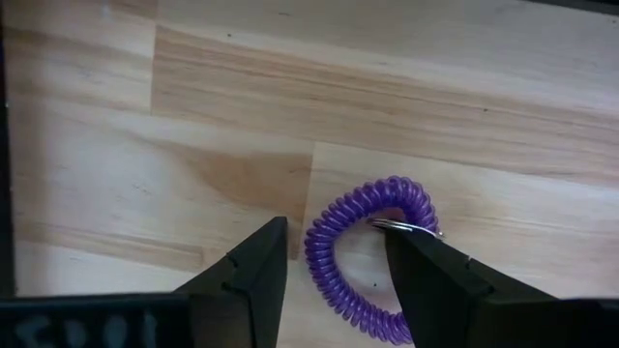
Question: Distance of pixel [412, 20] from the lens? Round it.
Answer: About 0.10 m.

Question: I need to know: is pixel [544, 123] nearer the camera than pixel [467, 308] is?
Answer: No.

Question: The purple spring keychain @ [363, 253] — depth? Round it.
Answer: About 0.12 m.

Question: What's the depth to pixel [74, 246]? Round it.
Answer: About 0.12 m.

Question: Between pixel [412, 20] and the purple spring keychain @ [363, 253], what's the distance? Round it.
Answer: About 0.08 m.

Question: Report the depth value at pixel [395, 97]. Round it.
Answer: About 0.11 m.

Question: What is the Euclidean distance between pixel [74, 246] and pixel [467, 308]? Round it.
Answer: About 0.13 m.

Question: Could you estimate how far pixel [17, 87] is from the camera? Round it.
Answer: About 0.11 m.

